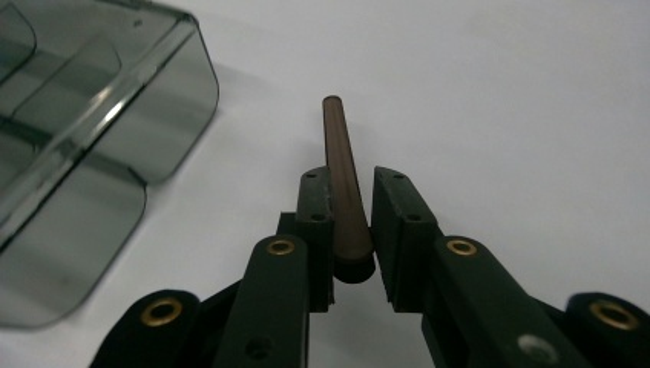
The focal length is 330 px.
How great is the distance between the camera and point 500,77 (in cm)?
18.0

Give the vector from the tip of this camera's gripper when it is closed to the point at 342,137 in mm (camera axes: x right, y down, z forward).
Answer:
(-3, -23, 3)

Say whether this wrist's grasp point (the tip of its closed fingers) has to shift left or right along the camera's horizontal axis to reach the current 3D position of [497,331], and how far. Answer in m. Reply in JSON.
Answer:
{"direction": "right", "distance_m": 0.017}

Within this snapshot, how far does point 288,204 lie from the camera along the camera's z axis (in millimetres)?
145

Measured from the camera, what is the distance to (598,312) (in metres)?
0.056

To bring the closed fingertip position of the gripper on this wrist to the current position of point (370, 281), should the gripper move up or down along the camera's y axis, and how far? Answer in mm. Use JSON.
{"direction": "down", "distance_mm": 31}

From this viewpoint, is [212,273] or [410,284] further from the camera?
[212,273]

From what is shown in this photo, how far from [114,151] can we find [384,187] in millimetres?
93

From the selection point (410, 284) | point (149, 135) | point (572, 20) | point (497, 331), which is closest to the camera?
point (497, 331)

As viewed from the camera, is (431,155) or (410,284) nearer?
(410,284)

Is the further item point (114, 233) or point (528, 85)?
point (528, 85)

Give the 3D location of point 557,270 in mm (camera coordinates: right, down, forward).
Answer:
(92, 34, 131)

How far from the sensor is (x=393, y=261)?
7.7 centimetres

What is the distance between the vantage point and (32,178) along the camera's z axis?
95 millimetres

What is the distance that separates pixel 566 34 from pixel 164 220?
0.243 meters

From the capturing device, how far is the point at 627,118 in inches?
6.58

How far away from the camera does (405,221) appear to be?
2.85 inches

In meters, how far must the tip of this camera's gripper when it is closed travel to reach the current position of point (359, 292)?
0.039

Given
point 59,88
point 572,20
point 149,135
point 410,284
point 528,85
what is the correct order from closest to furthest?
point 410,284 < point 149,135 < point 59,88 < point 528,85 < point 572,20

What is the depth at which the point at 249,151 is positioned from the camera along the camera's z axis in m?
0.158

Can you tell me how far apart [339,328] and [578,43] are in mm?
209

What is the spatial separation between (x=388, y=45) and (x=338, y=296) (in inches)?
5.64

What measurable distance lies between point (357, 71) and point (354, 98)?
0.020 metres

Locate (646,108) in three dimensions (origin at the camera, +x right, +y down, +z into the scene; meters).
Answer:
(0.165, -0.039, 0.170)

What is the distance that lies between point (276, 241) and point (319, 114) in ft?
0.355

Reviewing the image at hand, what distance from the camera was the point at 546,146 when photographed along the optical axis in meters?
0.159

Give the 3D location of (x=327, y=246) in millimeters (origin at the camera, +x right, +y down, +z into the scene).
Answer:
(1, 14, 75)
